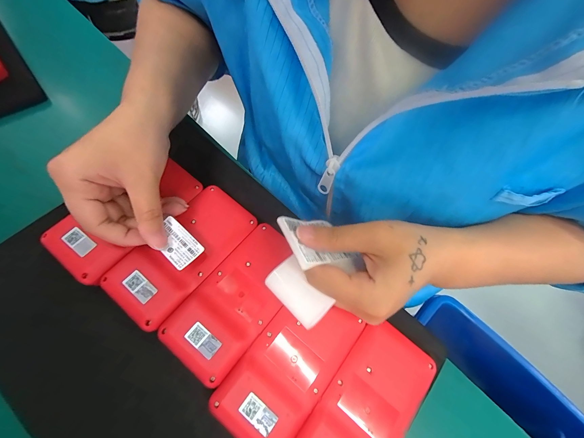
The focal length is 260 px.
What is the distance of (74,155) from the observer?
0.557 ft

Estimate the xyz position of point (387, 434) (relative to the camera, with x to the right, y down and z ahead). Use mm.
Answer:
(67, 151, 184)

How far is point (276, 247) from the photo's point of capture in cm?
23.1

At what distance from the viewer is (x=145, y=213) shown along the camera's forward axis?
7.39 inches

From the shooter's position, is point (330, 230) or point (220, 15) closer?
point (330, 230)

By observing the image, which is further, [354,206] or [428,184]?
[354,206]

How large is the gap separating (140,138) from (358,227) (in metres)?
0.163

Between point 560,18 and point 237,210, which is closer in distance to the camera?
point 560,18

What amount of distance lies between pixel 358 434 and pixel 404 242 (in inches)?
5.42

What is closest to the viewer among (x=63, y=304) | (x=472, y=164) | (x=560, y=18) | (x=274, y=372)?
(x=560, y=18)

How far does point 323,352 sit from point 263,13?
24.1cm

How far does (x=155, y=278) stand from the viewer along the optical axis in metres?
0.205

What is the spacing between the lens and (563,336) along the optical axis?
43.41 inches

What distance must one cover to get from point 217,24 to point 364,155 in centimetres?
17.9

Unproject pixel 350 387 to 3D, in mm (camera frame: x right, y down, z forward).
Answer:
(44, 125, 194)

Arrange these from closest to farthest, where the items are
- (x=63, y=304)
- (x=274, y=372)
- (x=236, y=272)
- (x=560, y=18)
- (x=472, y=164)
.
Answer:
(x=560, y=18) → (x=472, y=164) → (x=274, y=372) → (x=236, y=272) → (x=63, y=304)

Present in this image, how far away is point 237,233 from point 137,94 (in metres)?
0.132

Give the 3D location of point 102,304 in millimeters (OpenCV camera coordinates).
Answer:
(-191, 87, 265)

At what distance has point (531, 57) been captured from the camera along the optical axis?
12.8cm

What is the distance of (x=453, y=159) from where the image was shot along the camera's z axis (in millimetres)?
159

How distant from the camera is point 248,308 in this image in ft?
0.685

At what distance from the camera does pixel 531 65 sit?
0.129 meters

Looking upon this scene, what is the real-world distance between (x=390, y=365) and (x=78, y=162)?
26.3cm
